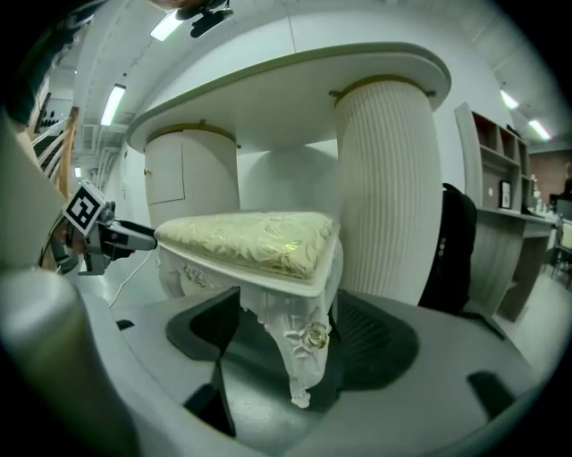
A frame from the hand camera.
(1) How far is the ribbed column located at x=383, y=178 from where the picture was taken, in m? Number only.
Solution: 0.222
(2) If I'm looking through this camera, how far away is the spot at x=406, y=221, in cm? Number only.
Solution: 20.8
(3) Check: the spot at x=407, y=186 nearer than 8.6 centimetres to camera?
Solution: no
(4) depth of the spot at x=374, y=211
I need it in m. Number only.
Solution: 0.249
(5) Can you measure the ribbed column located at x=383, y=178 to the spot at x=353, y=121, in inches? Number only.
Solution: 6.0
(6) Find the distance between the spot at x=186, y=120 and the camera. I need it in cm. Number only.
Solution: 29.7
